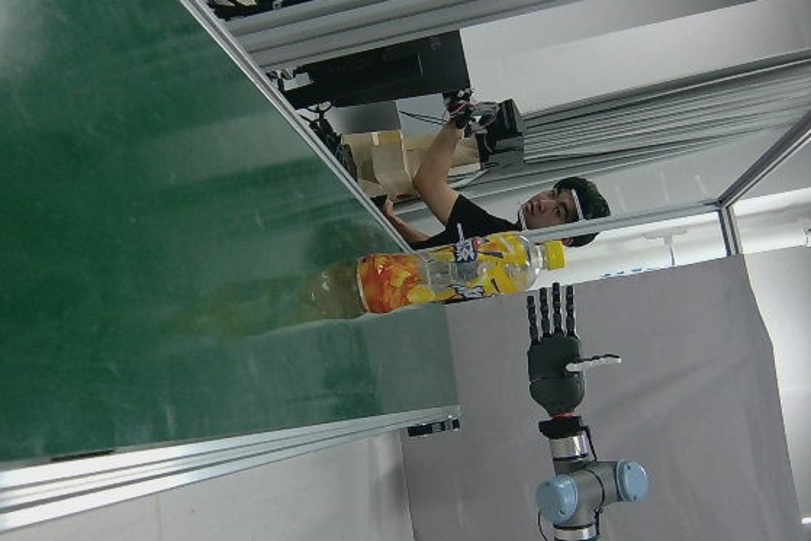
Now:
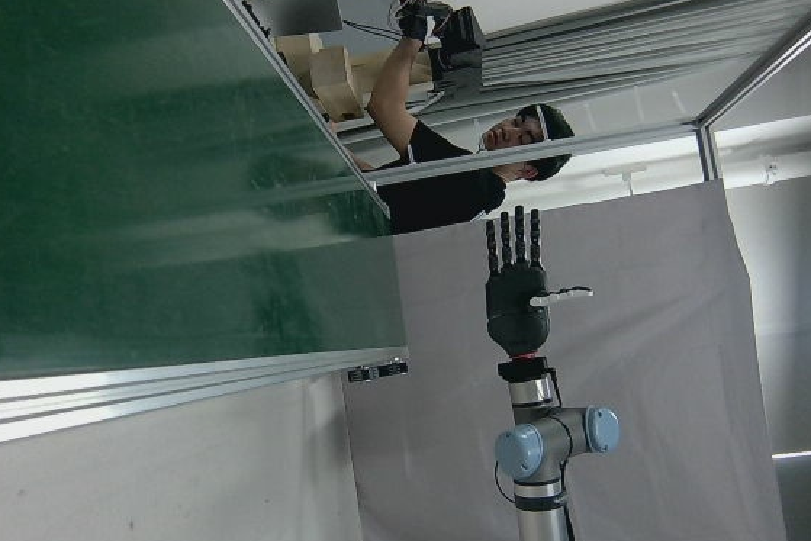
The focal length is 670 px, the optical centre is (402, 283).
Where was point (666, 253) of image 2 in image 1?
[693, 321]
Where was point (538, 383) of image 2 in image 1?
[575, 439]
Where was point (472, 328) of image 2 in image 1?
[517, 389]
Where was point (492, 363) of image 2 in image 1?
[534, 421]
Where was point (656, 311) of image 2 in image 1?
[686, 374]
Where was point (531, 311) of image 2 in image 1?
[568, 375]
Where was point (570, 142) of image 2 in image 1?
[603, 222]
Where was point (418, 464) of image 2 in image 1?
[469, 513]
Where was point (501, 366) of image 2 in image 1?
[541, 423]
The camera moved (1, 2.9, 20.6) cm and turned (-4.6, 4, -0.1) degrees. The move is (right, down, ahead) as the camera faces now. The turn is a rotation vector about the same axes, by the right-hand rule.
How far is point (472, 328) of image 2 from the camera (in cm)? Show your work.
Same point in image 1: (517, 389)
Lens distortion: small
Without the rotation = (517, 389) rotated by (4.6, -4, 0.1) degrees = (468, 334)
Parallax in y = 334 - 328 = 6 px, too small to triangulate
Depth: about 153.9 cm
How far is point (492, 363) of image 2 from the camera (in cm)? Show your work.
Same point in image 1: (534, 421)
Lens distortion: small
Without the rotation = (534, 421) rotated by (4.6, -4, 0.1) degrees = (484, 365)
Parallax in x = 484 - 492 = -8 px, too small to triangulate
Depth: about 152.7 cm
